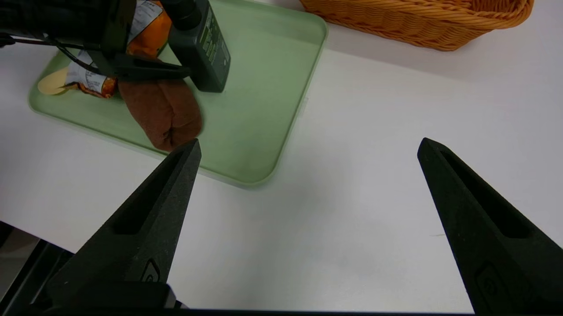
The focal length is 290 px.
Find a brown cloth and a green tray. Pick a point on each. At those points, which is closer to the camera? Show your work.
Brown cloth: pixel (161, 102), depth ~ 31.2 cm
Green tray: pixel (274, 35), depth ~ 41.2 cm
Compare the depths: 31.2 < 41.2
Closer: brown cloth
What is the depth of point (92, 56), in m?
0.285
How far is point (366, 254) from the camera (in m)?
0.311
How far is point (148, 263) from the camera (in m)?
0.072
